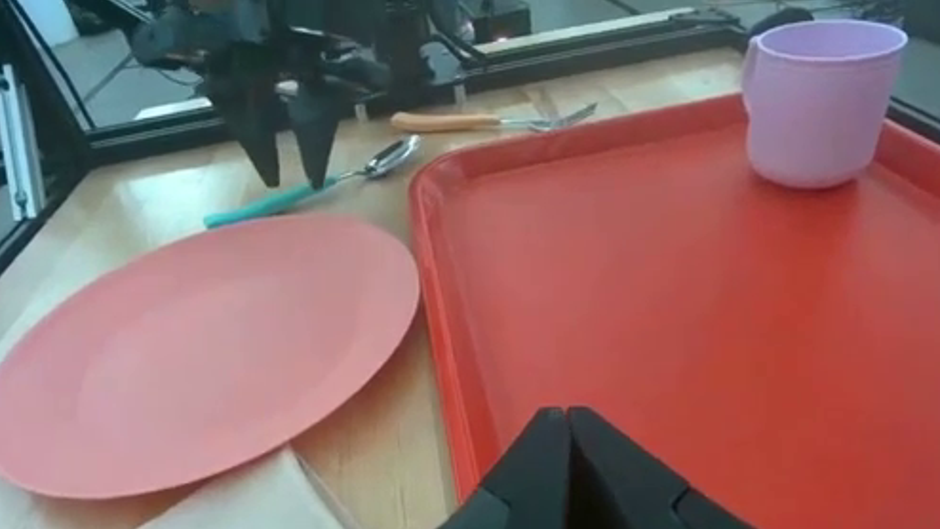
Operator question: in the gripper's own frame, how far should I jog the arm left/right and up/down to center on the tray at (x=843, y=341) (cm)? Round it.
Right by 16cm, down by 5cm
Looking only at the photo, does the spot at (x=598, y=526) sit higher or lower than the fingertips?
Lower
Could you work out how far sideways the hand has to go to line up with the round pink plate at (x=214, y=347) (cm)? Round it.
Left by 19cm
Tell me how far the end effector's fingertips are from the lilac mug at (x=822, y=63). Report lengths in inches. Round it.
14in
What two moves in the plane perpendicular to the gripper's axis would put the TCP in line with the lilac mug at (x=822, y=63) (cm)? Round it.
Right by 18cm, up by 8cm
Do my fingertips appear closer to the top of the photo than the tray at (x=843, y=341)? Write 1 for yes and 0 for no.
0
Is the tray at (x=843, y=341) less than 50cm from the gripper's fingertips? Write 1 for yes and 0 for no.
1
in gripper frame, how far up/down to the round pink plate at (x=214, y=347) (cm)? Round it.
Down by 8cm
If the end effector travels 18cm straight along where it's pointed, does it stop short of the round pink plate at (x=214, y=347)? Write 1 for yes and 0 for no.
1
